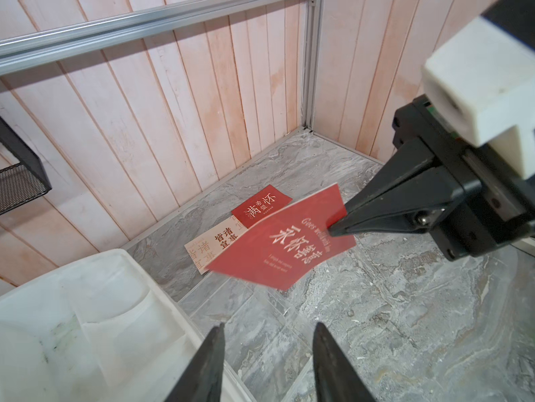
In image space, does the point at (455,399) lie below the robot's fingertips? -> yes
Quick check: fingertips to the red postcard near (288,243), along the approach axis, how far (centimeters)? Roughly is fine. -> 7cm
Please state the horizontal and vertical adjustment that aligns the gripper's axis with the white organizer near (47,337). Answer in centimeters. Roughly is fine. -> 22cm left and 12cm down
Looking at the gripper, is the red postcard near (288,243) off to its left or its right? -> right
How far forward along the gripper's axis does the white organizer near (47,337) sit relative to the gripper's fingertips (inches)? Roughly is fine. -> 3in
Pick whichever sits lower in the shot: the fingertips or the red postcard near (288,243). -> the fingertips
